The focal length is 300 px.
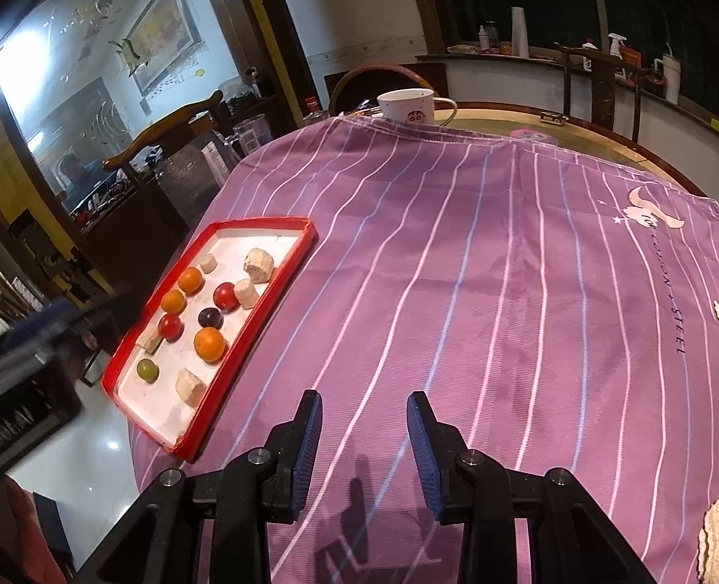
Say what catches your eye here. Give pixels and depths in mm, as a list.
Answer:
- purple striped tablecloth [465,277]: 276 mm
- white mug [407,105]: 441 mm
- red-rimmed white tray [288,269]: 319 mm

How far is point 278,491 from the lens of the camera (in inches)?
2.49

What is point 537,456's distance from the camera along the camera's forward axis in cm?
15.7

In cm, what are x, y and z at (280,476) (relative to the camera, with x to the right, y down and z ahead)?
(-2.2, 4.9, 6.8)

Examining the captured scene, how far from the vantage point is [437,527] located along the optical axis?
0.144 meters

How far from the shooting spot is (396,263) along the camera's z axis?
30.7 cm

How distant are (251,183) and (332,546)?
0.513m

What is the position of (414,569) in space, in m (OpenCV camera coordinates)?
(0.035, 0.173, 0.127)

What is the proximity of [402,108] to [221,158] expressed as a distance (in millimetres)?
358

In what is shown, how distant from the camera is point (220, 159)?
0.517 meters

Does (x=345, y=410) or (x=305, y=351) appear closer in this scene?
(x=345, y=410)

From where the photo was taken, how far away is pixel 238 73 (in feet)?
4.074

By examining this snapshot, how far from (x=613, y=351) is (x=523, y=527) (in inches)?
6.35

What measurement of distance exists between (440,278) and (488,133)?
0.420 meters

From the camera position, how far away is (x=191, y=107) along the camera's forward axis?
2.254ft

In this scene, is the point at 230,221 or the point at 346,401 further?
the point at 230,221

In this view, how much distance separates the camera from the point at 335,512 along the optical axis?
16.7 centimetres

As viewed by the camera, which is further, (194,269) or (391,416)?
(194,269)
